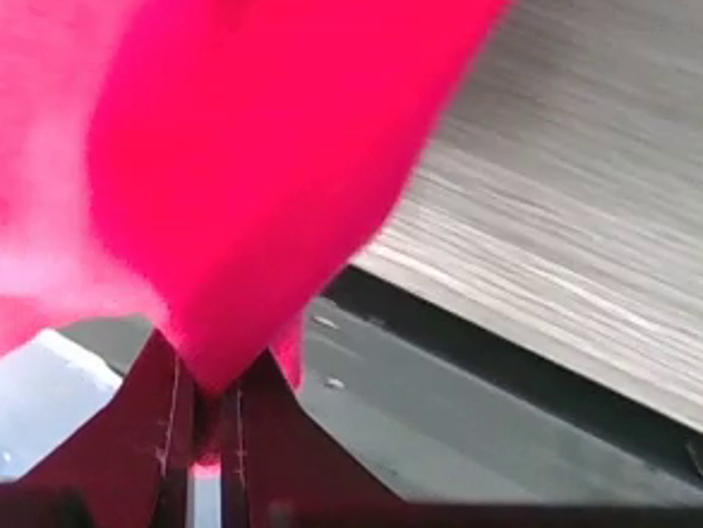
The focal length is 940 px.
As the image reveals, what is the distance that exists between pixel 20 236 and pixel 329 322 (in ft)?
0.288

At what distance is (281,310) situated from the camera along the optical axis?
128mm

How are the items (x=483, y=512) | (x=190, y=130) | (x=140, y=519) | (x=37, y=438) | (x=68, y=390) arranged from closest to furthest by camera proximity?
(x=483, y=512) < (x=140, y=519) < (x=190, y=130) < (x=68, y=390) < (x=37, y=438)

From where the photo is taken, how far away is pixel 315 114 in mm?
138

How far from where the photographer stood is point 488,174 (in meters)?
0.164

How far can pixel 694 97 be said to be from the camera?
0.432 feet

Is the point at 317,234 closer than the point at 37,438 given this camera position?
Yes

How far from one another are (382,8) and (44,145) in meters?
0.065

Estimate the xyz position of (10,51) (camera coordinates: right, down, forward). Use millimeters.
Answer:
(-58, -36, 153)

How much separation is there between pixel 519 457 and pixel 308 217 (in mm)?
115

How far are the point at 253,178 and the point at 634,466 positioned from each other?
0.116m

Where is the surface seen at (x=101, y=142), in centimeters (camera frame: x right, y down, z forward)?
(-3.9, -1.9, 14.4)

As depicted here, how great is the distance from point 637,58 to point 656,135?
0.52 inches

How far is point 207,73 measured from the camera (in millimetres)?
141

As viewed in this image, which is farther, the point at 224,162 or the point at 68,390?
the point at 68,390

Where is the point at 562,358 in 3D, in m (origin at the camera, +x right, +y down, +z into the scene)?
(0.041, 0.019, 0.193)

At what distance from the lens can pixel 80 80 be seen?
5.93 inches

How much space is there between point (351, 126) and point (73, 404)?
12.27 inches

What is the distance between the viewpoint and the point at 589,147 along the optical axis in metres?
0.148

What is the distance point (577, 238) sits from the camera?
6.50 inches

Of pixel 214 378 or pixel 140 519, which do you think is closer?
pixel 140 519

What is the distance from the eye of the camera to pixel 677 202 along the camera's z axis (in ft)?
0.485

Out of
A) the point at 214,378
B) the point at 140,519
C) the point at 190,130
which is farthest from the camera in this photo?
the point at 190,130
